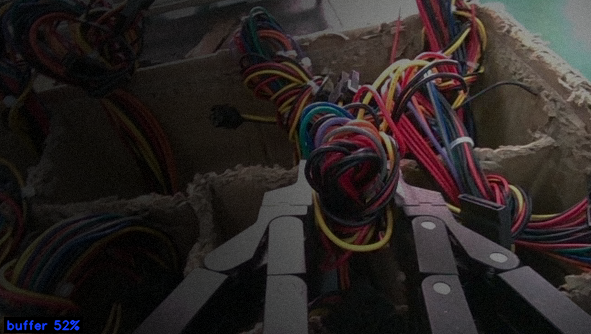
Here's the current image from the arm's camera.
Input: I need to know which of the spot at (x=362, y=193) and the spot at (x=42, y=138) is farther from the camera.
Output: spot at (x=42, y=138)
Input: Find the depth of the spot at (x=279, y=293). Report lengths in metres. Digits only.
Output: 0.083
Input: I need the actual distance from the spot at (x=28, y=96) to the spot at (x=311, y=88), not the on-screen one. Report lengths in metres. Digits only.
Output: 0.158
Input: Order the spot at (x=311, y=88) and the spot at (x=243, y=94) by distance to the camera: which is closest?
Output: spot at (x=311, y=88)
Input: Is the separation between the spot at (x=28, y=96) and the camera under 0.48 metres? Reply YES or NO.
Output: YES.
